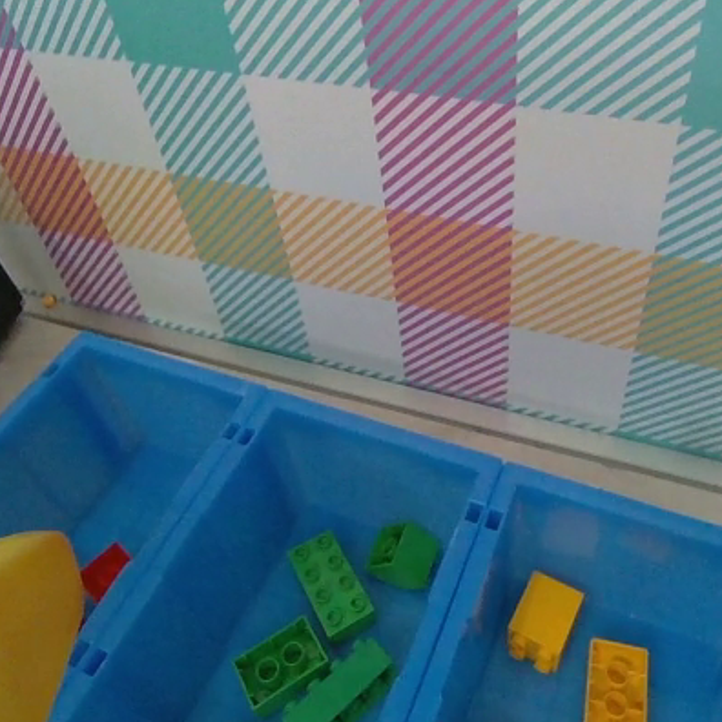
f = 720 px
<question>open gripper how much for the yellow brick @ (547, 608)? (Unit: m) Leave out the unit.</question>
<answer>0.032</answer>
<question>What is the real-world size of the yellow brick @ (547, 608) at its longest? (Unit: m) Leave out the unit.</question>
<answer>0.045</answer>
<question>Distance between the green brick @ (402, 560) and the small green block @ (345, 611) please
(Unit: m) Leave out the unit.</question>
<answer>0.046</answer>
